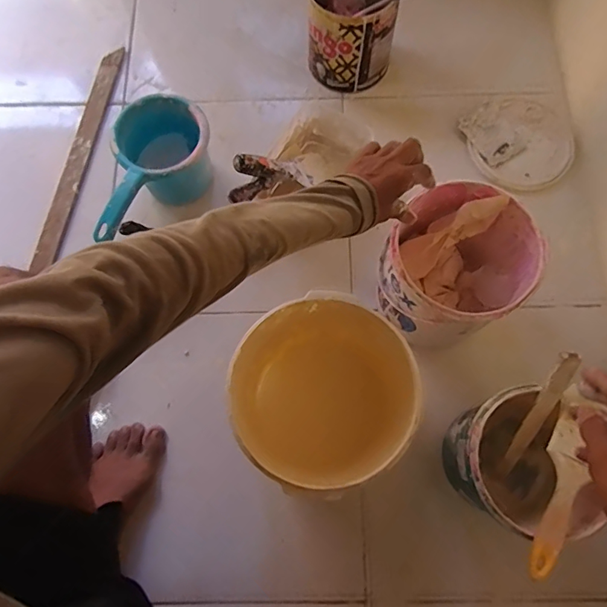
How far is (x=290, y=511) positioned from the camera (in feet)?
2.146

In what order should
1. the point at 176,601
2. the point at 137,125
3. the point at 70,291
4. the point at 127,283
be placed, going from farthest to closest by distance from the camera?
the point at 137,125 > the point at 176,601 > the point at 127,283 > the point at 70,291

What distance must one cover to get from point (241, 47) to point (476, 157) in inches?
19.42

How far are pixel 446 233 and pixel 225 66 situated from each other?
1.831 feet

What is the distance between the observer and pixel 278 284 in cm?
78.2

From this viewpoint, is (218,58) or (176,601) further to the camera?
(218,58)

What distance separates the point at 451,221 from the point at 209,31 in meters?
0.634

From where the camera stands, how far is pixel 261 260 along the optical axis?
393mm

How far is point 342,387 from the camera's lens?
0.661m

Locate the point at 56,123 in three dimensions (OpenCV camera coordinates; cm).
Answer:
(-44.3, -32.2, 83.0)

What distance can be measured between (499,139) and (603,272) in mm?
284

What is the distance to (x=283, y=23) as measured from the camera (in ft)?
2.980

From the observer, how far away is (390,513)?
739mm

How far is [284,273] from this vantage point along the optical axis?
0.785 m

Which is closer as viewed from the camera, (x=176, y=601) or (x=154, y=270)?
(x=154, y=270)

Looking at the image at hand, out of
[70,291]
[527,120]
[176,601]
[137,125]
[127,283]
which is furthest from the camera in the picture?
[527,120]

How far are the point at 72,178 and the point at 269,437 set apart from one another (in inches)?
22.09

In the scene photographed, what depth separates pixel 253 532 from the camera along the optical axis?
64.8 cm

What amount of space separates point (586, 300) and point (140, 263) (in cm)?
73.4

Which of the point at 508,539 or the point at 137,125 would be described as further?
the point at 137,125

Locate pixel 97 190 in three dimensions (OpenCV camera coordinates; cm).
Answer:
(-37.5, -20.6, 84.3)

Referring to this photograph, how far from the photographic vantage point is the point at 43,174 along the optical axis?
84.9 centimetres

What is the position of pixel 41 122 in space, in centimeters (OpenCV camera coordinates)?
(-46.8, -32.4, 82.8)
